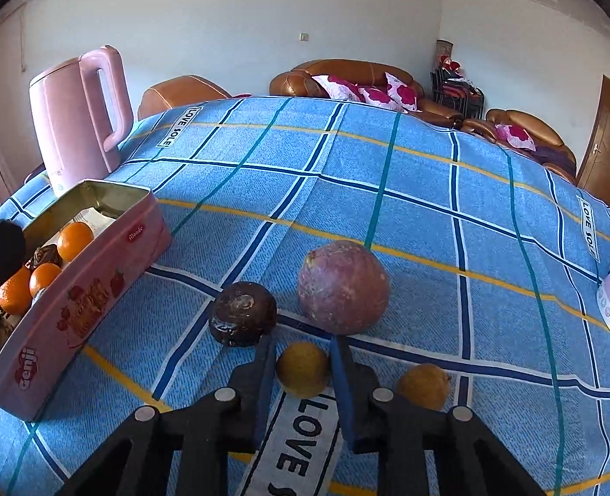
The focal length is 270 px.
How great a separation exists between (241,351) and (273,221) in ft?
0.368

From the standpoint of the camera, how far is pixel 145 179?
0.944ft

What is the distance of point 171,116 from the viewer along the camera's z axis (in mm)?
378

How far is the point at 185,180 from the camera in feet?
0.896

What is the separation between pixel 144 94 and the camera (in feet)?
3.473

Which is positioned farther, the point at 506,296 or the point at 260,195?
the point at 260,195

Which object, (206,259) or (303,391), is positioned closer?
(303,391)

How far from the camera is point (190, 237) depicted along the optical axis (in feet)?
0.664

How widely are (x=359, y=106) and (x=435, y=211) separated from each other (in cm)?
18.9

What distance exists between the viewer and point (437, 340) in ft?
0.448

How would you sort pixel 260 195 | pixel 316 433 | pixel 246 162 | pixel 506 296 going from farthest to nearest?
pixel 246 162 > pixel 260 195 > pixel 506 296 > pixel 316 433

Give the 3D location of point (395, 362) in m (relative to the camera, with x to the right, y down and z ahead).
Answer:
(0.049, 0.060, 0.129)

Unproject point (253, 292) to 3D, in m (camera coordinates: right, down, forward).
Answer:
(-0.026, 0.023, 0.133)

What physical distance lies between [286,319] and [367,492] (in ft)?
0.339

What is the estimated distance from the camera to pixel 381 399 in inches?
2.73

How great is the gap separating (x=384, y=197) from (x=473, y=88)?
391.5cm

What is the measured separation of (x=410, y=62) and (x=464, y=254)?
389.7cm

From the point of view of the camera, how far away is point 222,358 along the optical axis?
0.127 m

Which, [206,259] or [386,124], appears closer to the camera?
[206,259]

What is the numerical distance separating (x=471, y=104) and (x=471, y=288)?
385.3 cm

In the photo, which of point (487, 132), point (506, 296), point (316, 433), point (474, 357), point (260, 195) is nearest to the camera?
point (316, 433)

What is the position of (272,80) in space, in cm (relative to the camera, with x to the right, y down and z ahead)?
(-29.4, -158.8, 215.6)

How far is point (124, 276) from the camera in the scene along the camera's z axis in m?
0.157
